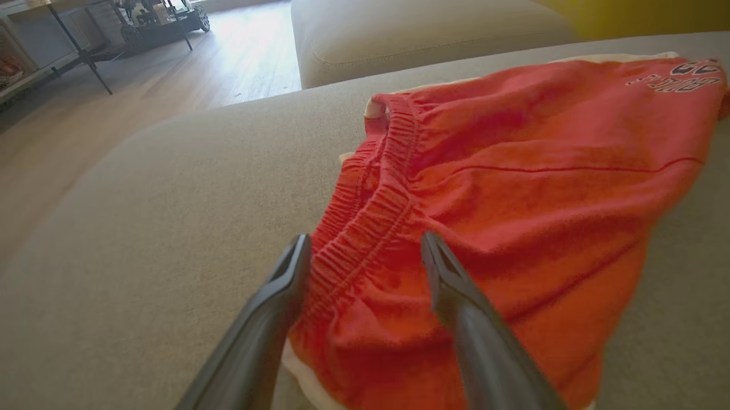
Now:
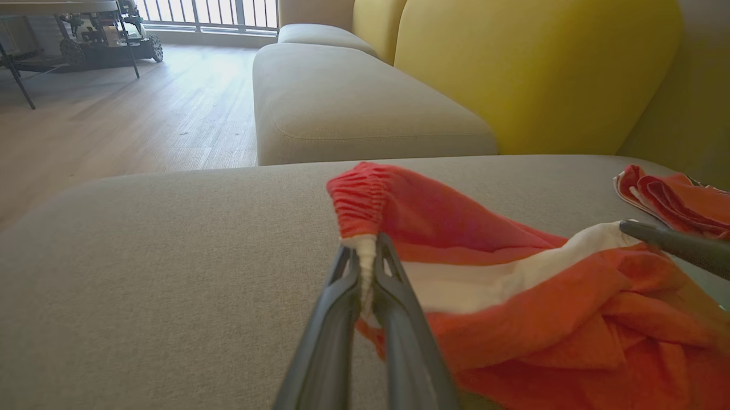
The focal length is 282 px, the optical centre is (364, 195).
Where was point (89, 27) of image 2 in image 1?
[141, 10]
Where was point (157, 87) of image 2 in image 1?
[208, 56]
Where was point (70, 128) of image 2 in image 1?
[143, 105]
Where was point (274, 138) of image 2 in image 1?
[314, 68]
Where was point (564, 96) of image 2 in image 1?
out of view
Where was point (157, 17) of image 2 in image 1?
out of view
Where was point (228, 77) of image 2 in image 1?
[271, 33]
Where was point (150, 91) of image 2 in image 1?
[203, 60]
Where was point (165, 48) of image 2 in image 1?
[210, 16]
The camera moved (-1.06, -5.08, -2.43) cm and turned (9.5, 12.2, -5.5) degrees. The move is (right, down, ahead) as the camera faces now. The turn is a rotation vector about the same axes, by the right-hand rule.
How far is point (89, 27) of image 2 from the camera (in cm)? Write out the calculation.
Same point in image 1: (141, 10)
Lens distortion: too large to triangulate
Depth by eye: about 178.5 cm
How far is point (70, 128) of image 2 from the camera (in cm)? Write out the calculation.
Same point in image 1: (143, 105)
Lens distortion: too large to triangulate
Depth by eye: about 111.9 cm
